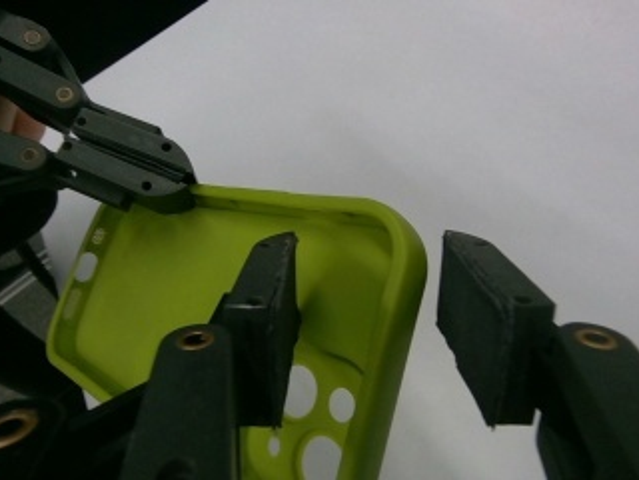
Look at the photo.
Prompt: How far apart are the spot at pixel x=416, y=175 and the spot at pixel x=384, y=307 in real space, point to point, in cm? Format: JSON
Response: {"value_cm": 20.1}

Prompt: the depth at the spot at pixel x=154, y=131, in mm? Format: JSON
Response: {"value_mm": 144}

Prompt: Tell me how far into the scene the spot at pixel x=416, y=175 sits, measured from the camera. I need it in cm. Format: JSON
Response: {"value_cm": 27.3}

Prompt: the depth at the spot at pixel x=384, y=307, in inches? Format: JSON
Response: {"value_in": 3.4}

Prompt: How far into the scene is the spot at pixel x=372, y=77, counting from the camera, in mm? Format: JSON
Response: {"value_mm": 332}

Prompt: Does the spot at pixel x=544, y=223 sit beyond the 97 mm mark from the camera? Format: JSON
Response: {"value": true}

